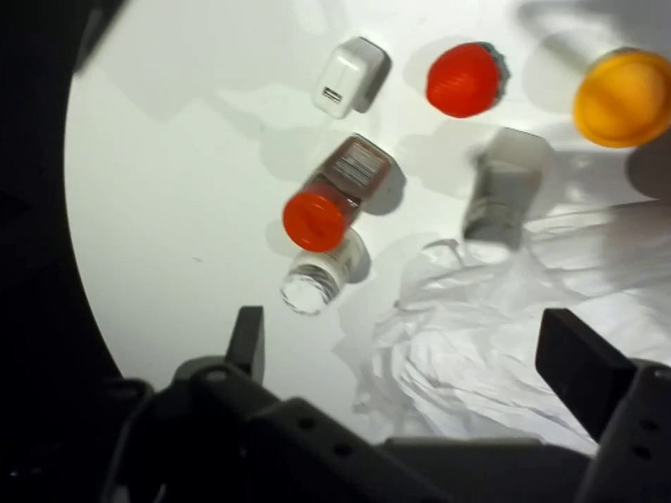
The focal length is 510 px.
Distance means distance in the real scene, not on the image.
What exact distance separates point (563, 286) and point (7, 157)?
1.883m

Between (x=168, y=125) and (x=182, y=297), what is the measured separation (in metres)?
0.206

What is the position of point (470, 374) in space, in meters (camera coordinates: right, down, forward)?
(0.124, 0.114, 0.480)

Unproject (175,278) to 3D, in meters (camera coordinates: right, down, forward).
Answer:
(-0.179, 0.030, 0.566)

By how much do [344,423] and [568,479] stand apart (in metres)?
0.535

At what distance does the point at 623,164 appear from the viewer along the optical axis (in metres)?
0.352

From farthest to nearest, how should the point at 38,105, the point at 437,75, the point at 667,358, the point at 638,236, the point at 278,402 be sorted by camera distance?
the point at 38,105 > the point at 667,358 > the point at 638,236 > the point at 437,75 > the point at 278,402

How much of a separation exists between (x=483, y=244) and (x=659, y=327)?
0.191 meters

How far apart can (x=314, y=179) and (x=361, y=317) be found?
0.680 feet

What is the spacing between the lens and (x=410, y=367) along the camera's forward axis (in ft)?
1.558

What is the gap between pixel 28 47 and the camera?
1.438m

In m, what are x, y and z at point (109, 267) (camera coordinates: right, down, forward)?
(-0.271, 0.020, 0.601)

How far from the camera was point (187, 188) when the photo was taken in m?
0.493

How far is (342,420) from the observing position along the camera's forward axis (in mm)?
596

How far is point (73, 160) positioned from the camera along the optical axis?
0.531 m

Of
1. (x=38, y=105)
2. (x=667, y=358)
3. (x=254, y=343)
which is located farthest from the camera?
(x=38, y=105)

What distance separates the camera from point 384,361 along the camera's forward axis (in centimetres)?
45.5

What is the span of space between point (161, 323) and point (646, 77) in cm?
53.7

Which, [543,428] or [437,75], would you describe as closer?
[437,75]

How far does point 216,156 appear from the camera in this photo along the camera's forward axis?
0.462 metres

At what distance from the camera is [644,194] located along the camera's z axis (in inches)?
14.11

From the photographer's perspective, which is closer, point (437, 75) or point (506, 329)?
point (437, 75)
